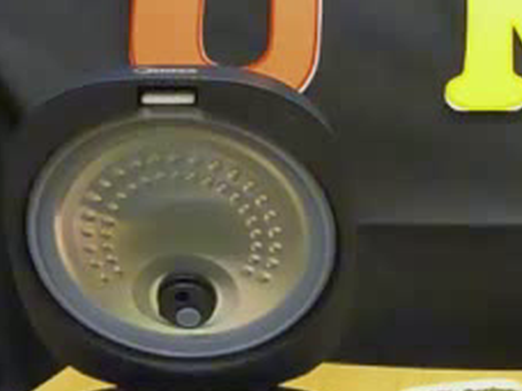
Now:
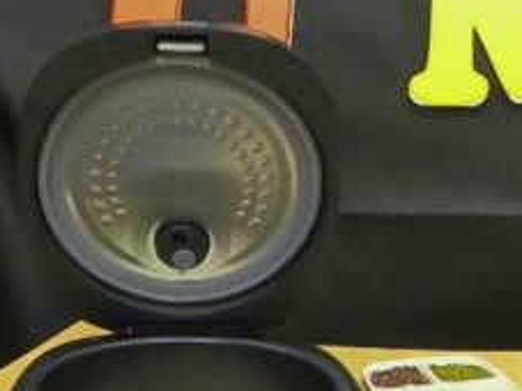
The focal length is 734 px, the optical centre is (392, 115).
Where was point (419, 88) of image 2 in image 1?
[456, 93]
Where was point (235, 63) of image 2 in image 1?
[229, 113]
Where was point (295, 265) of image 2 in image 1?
[312, 315]
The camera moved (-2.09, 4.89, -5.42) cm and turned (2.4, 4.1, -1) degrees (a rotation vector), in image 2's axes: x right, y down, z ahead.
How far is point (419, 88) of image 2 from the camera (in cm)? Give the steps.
Match in image 1: (456, 93)
Lens distortion: small
Corrected for the turn = (456, 93) rotated by (-2.4, -4.1, 1) degrees = (403, 124)
Parallax in y = 124 - 88 = 36 px
Pixels from centre = 124 - 115 = 9 px
Depth = (focal length · move down - pixels from centre · move ahead) / parallax = (734 · 4.89 - 9 · (-5.42)) / 36 = (3589.26 - (-48.78)) / 36 = 3638.04 / 36 = 101.1 cm
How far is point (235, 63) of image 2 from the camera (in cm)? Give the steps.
Match in image 1: (229, 113)
Lens distortion: too large to triangulate
Depth by eye ≈ 45.4 cm
